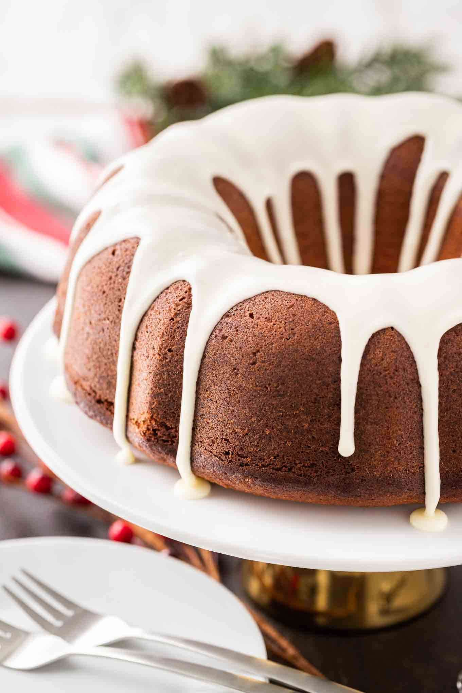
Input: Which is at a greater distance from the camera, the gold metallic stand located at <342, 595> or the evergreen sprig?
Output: evergreen sprig
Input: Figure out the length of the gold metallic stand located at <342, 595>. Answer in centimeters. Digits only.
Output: 9
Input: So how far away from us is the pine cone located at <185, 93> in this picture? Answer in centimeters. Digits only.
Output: 83
